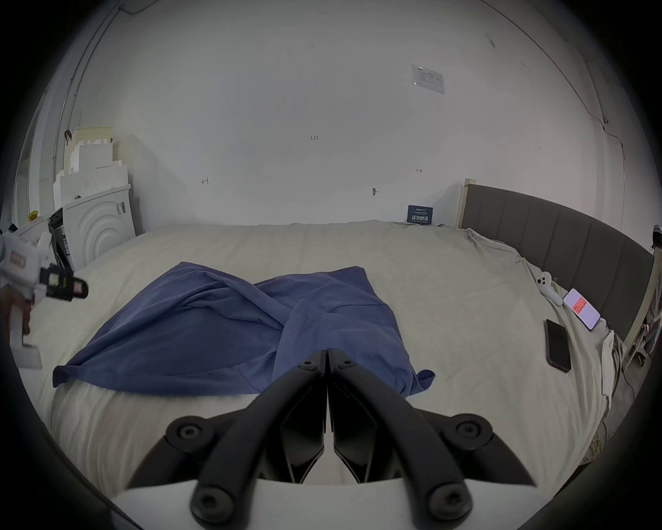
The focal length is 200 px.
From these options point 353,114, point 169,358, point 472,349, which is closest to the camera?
point 169,358

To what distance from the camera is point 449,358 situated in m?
0.25

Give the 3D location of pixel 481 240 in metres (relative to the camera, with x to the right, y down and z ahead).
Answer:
(0.689, -0.114, 0.727)

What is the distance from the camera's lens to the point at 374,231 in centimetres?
84.0

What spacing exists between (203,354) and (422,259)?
0.60 metres

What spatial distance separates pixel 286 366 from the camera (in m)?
0.21

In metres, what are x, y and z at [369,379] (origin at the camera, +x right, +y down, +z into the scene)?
(0.016, 0.047, 0.072)

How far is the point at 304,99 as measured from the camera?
0.78 metres

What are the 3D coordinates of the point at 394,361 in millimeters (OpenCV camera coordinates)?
(71, 108, 196)

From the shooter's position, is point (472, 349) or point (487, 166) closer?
point (472, 349)

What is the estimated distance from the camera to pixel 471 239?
76.4 centimetres

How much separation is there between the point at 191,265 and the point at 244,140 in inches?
30.36

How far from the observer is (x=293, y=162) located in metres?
0.92

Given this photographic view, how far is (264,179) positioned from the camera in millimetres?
946

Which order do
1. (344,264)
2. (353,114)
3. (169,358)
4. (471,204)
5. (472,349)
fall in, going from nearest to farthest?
(169,358) < (472,349) < (344,264) < (353,114) < (471,204)

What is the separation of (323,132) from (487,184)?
3.756 feet

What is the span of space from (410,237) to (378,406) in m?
0.80

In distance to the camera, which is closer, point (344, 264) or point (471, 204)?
point (344, 264)

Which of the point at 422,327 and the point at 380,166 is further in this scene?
the point at 380,166

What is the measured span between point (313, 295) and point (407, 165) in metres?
0.98

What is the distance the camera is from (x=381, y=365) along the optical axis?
0.20 m

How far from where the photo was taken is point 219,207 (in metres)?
0.98

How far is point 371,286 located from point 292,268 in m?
0.20
